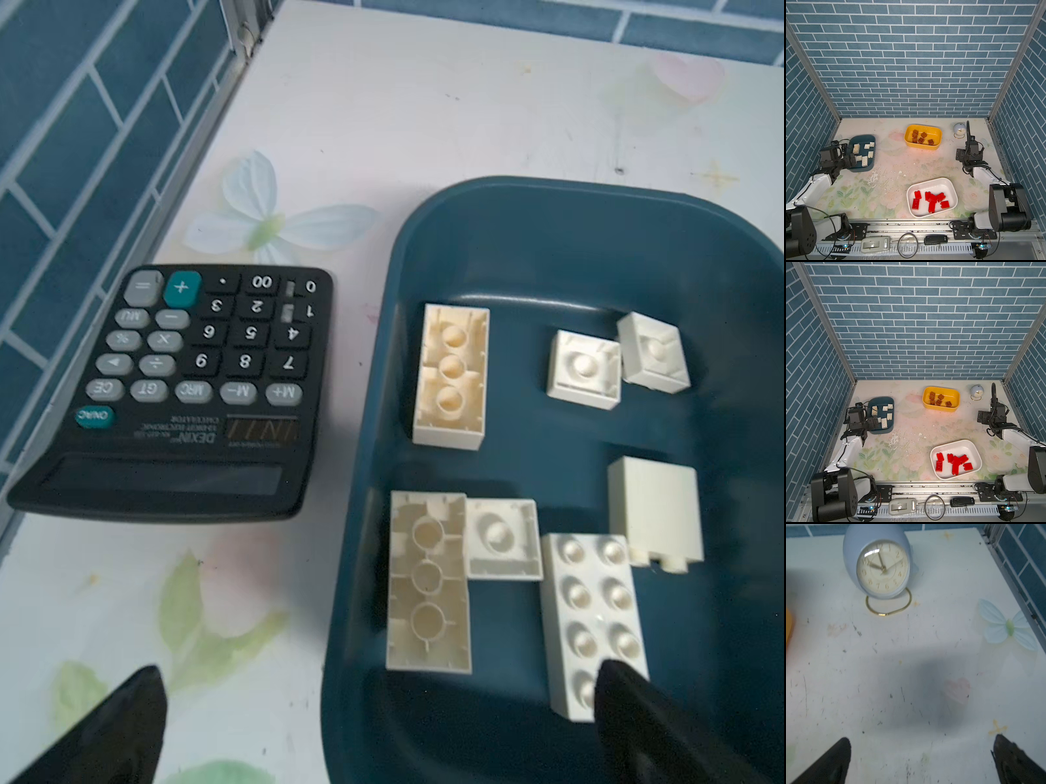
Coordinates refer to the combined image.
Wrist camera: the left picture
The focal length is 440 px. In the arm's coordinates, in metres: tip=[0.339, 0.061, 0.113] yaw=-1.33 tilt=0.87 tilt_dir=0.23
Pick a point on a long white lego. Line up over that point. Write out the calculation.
Long white lego: at (594, 612)
Where the gripper would land: (379, 644)
Offset right in the image ≈ 0.084 m
Offset up in the image ≈ 0.011 m
Image right, in the arm's axes = (cos(yaw), sin(yaw)) = (cos(-1.33), sin(-1.33)) = (0.238, -0.971)
Image up, in the arm's axes = (-sin(yaw), cos(yaw)) = (0.971, 0.238)
Move = offset right × image right + offset up × image up = 0.084 × (0.238, -0.971) + 0.011 × (0.971, 0.238) = (0.031, -0.079) m
New position = tip + move = (0.339, 0.061) + (0.031, -0.079) = (0.370, -0.018) m
Length of the move = √(0.031² + (-0.079)²) = 0.085 m
Lined up before moving (within 0.02 m)? 0.085 ≥ 0.02, so no
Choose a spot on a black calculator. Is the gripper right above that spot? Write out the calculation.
Black calculator: at (202, 388)
Where the gripper would land: (379, 644)
Offset right in the image ≈ -0.082 m
Offset up in the image ≈ 0.103 m
Image right, in the arm's axes = (cos(yaw), sin(yaw)) = (cos(-1.33), sin(-1.33)) = (0.238, -0.971)
Image up, in the arm's axes = (-sin(yaw), cos(yaw)) = (0.971, 0.238)
Move = offset right × image right + offset up × image up = -0.082 × (0.238, -0.971) + 0.103 × (0.971, 0.238) = (0.080, 0.104) m
New position = tip + move = (0.339, 0.061) + (0.080, 0.104) = (0.419, 0.165) m
Length of the move = √(0.080² + 0.104²) = 0.131 m
Lined up (within 0.02 m)? 0.131 ≥ 0.02, so no
